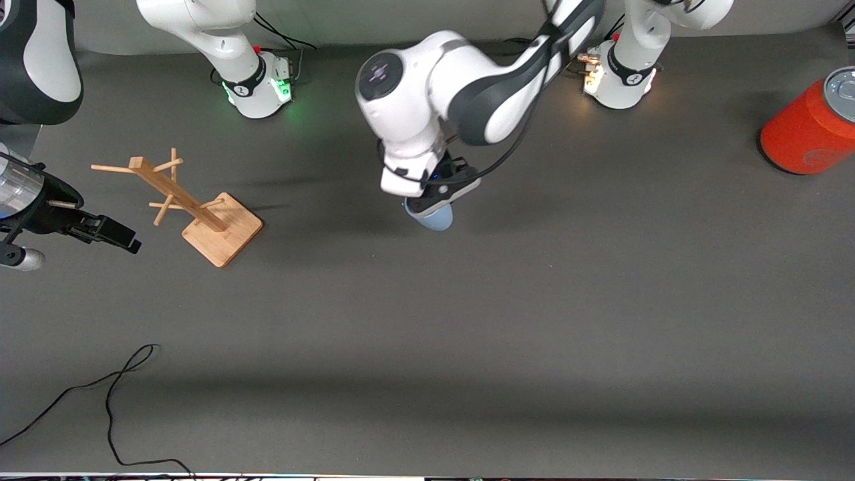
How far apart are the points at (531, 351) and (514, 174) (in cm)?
46.3
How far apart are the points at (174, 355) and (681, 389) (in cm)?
116.6
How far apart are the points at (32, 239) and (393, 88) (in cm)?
121.7
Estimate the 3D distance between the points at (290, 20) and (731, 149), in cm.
128.8
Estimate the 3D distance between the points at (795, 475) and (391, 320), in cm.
90.6
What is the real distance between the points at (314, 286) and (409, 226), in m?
0.281
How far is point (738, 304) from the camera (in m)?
1.020
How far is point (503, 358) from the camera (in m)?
1.006
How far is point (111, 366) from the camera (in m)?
1.035
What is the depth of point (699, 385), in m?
0.964
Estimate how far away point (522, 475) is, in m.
0.924
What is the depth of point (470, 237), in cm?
111.2
